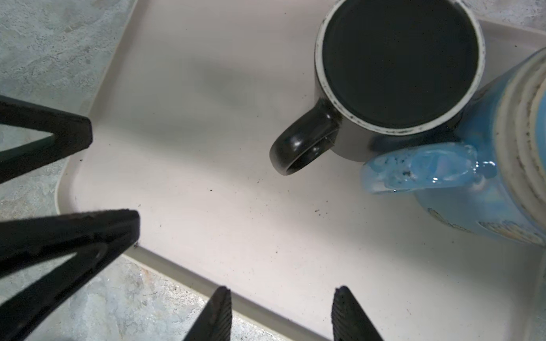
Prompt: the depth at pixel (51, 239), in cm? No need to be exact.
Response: It's about 9 cm away.

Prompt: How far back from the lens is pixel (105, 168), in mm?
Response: The depth is 251 mm.

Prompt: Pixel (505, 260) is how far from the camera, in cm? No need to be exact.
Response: Estimated at 20 cm.

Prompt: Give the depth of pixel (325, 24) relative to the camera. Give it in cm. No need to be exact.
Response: 14 cm.

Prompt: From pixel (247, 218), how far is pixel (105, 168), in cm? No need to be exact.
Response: About 14 cm apart.

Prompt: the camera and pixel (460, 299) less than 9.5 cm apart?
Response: no

